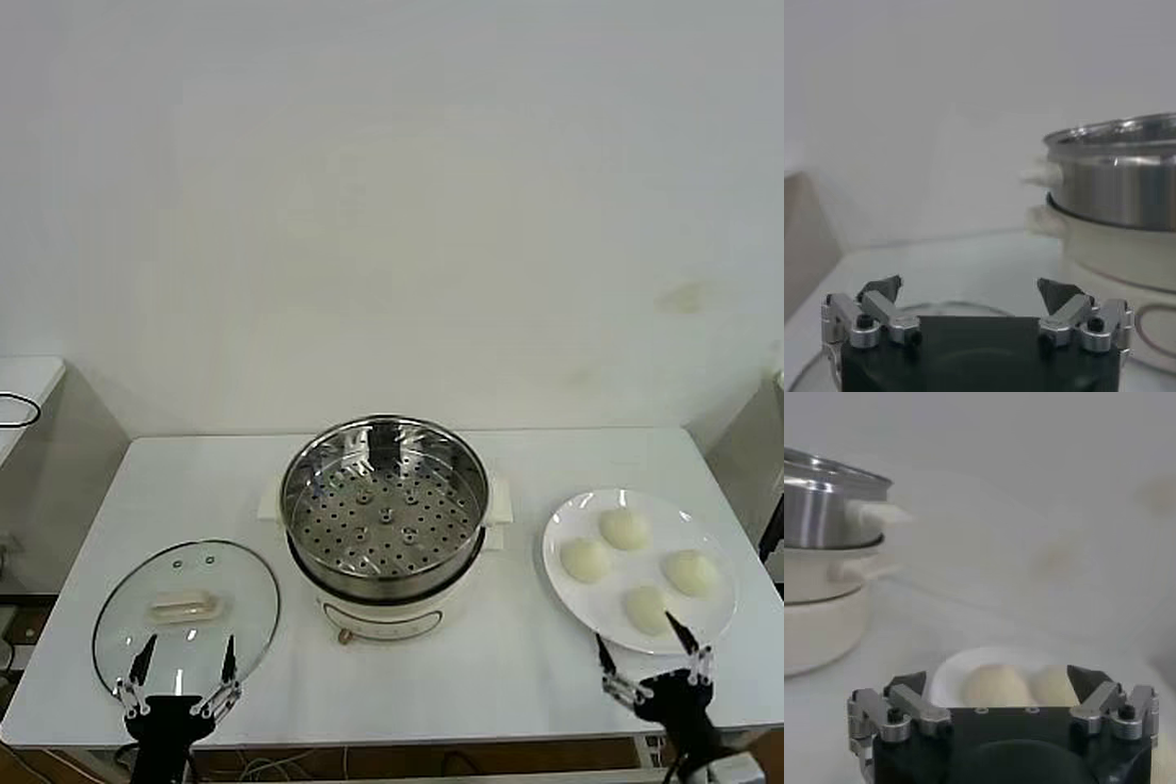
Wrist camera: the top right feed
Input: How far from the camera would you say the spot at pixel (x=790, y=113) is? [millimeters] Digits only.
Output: 731
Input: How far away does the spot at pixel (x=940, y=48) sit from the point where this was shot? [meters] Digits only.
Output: 0.710
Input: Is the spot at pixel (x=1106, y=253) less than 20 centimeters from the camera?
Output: no
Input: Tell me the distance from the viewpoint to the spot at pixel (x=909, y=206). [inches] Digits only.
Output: 30.6
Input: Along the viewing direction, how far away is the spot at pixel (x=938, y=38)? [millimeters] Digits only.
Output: 706
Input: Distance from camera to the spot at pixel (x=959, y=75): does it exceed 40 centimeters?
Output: yes
